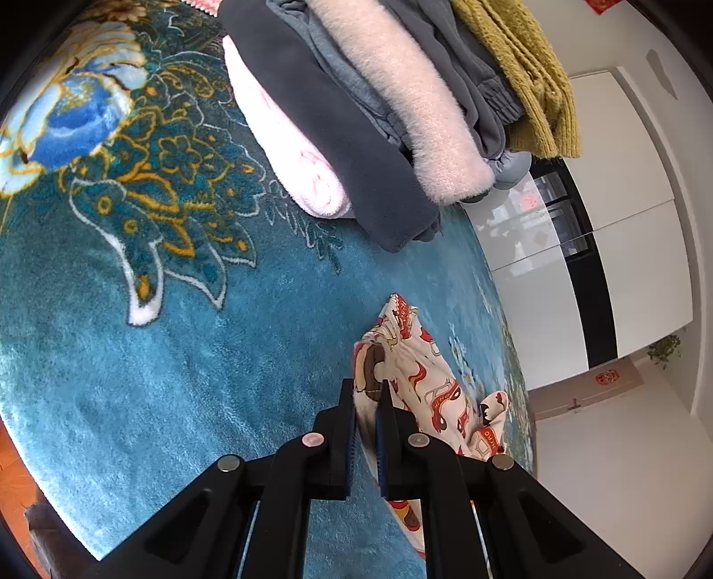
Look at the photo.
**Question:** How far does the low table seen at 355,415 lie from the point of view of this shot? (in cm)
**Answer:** This photo doesn't show any low table.

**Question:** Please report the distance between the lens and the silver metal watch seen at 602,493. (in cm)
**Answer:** There isn't a silver metal watch in this view.

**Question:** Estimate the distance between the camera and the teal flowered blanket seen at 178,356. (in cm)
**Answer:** 10.1 cm

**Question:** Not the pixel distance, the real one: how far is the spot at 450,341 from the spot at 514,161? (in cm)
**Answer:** 63.3 cm

